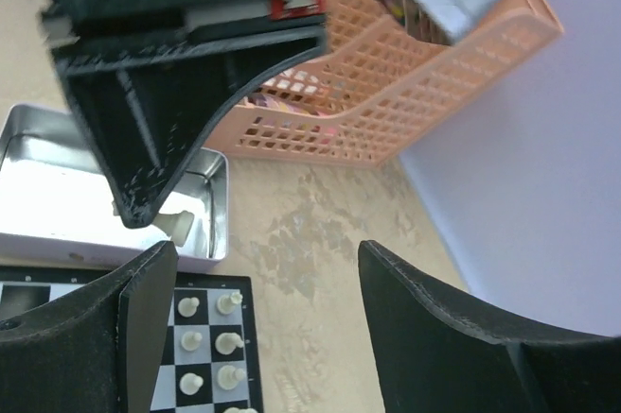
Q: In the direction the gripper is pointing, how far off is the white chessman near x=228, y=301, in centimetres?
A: 8.6
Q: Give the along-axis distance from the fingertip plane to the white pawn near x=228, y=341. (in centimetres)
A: 4.9
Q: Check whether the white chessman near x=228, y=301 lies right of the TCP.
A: No
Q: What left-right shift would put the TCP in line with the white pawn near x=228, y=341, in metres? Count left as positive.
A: 0.035
